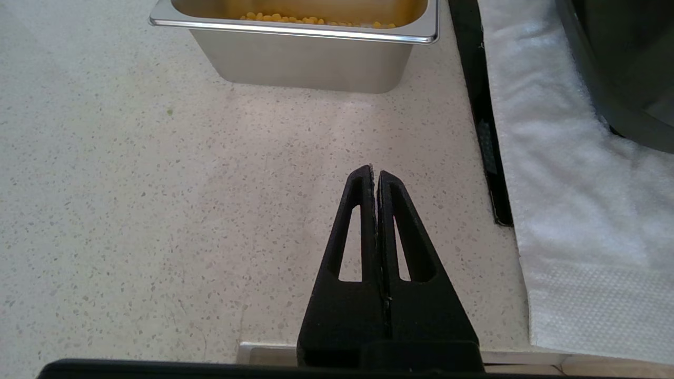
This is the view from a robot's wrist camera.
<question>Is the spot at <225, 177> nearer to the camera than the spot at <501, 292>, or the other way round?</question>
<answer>the spot at <501, 292></answer>
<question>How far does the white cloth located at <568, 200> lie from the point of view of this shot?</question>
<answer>29.0 cm</answer>
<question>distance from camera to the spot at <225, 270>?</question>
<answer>27.5 cm</answer>
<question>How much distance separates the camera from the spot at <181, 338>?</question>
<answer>25.2 cm</answer>
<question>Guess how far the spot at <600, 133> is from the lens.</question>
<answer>31.9 cm</answer>
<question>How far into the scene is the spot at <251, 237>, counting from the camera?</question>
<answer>28.7 cm</answer>
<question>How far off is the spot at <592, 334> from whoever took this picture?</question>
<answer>24.4 cm</answer>
